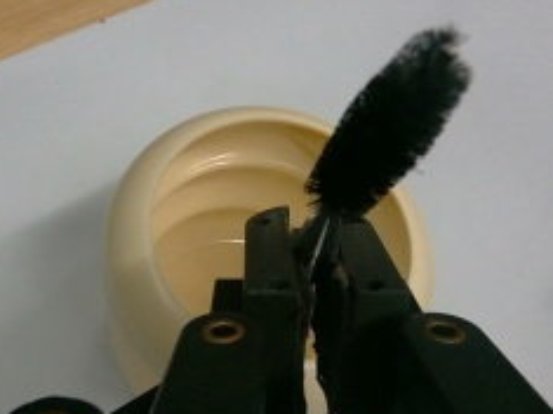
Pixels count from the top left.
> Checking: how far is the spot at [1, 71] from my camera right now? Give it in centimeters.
The depth of the spot at [1, 71] is 27 cm.
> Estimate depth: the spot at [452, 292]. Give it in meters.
Along the camera's viewing axis, the spot at [452, 292] is 0.27 m out.
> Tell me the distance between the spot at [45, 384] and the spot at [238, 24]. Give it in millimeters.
The distance separating the spot at [45, 384] and the spot at [238, 24] is roughly 234 mm.
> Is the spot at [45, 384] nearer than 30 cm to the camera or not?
yep
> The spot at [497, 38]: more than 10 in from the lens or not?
yep
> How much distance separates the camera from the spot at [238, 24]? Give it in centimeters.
From the viewpoint of this photo, the spot at [238, 24] is 32 cm away.
